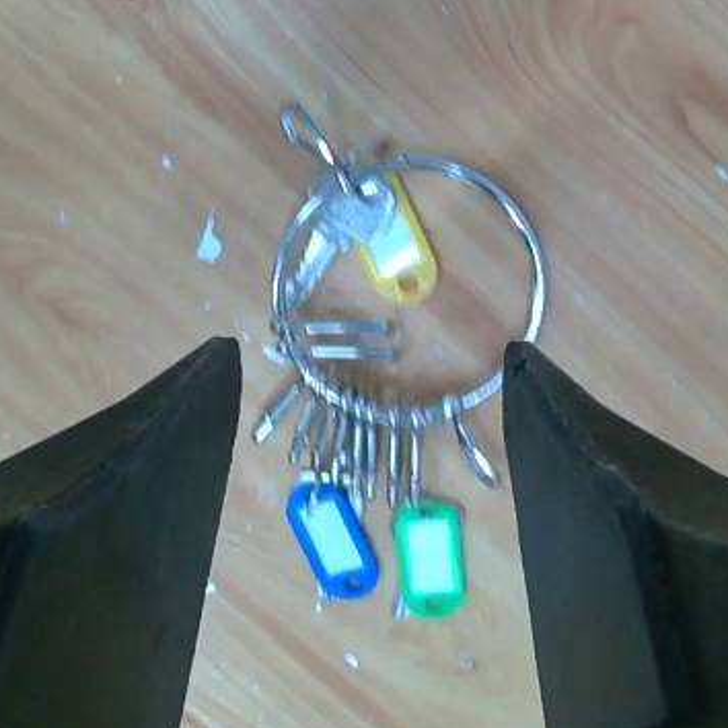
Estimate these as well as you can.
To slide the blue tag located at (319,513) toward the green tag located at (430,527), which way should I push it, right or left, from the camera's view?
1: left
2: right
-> 2
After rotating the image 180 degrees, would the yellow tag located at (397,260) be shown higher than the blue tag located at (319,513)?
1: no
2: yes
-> 1
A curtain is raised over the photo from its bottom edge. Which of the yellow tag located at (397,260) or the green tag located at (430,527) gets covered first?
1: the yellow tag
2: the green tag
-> 2
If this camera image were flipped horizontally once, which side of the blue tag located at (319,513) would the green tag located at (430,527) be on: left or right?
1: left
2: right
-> 1
